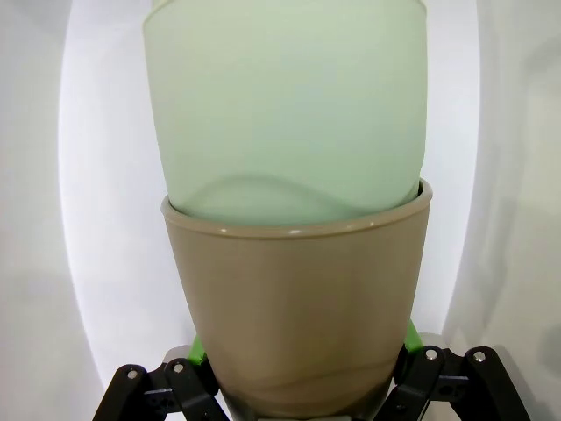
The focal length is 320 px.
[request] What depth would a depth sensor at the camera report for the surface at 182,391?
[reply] About 0.083 metres.
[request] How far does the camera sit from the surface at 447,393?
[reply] About 0.085 metres.
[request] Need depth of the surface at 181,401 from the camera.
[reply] About 0.080 metres.
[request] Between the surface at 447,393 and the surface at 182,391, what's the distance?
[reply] About 0.086 metres.
